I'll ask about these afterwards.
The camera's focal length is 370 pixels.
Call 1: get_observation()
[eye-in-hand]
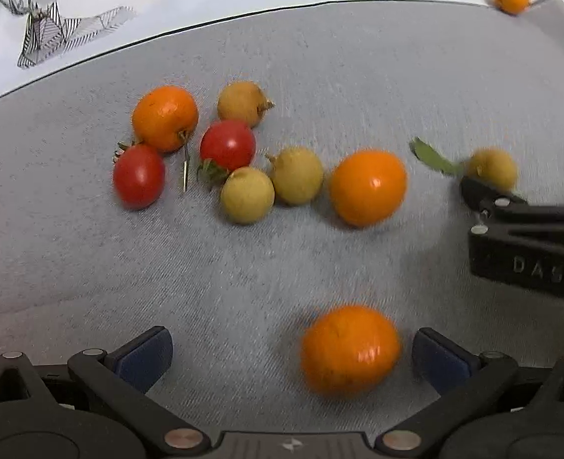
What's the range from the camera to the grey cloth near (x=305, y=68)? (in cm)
Roughly 23.2 centimetres.
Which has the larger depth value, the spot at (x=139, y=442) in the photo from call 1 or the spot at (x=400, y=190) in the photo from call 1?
The spot at (x=400, y=190) in the photo from call 1.
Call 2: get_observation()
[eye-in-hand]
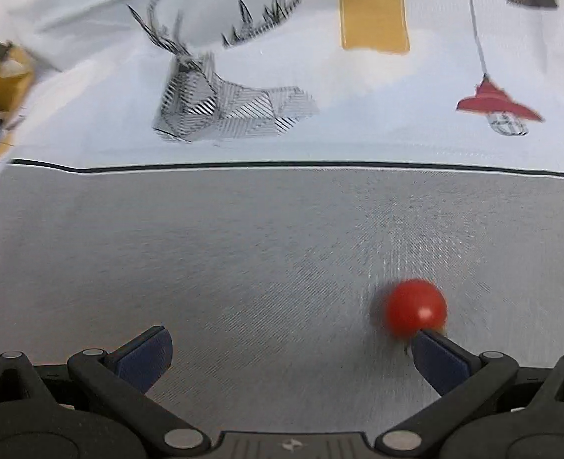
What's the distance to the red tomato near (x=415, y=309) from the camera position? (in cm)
Roughly 16.0 centimetres.
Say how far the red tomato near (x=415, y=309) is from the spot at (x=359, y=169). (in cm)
Roughly 10.4 centimetres.
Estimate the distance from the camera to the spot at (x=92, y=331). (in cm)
Roughly 18.9 centimetres.
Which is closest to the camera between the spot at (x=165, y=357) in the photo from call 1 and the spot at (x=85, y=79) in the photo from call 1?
The spot at (x=165, y=357) in the photo from call 1.
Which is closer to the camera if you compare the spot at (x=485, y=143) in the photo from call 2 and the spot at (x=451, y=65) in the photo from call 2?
The spot at (x=485, y=143) in the photo from call 2.
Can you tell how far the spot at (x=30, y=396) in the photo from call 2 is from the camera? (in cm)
Roughly 6.6 centimetres.
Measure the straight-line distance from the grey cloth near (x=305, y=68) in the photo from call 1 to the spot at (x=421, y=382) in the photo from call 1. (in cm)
Roughly 20.1 centimetres.
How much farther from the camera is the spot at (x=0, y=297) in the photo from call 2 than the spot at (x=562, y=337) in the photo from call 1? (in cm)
5.6 centimetres.
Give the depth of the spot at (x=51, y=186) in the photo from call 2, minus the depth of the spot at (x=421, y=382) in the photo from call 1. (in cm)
10.7 centimetres.
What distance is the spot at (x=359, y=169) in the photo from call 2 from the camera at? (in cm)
Roughly 23.1 centimetres.
